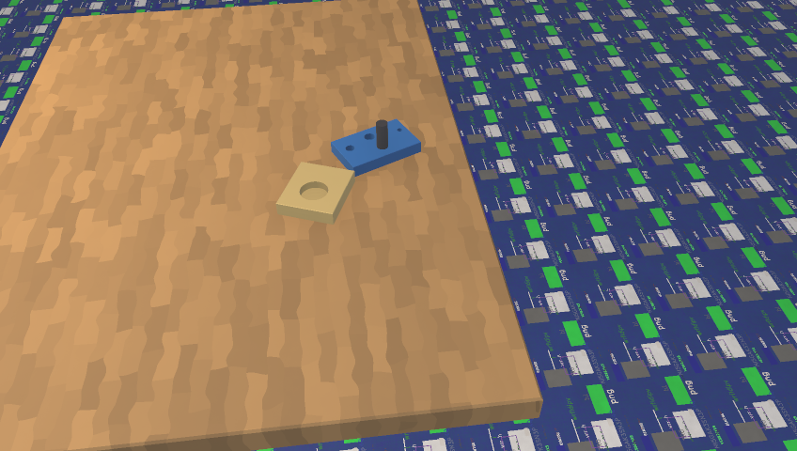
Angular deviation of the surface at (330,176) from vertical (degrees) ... 90 degrees
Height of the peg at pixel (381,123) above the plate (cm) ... 3.1 cm
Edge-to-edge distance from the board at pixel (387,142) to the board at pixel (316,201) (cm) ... 0.6 cm
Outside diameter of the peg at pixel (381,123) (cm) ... 1.3 cm
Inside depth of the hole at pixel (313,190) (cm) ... 0.9 cm
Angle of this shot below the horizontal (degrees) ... 44 degrees
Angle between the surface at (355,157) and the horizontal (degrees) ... 0 degrees
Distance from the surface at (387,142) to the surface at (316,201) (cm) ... 11.7 cm
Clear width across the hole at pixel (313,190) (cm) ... 3.0 cm
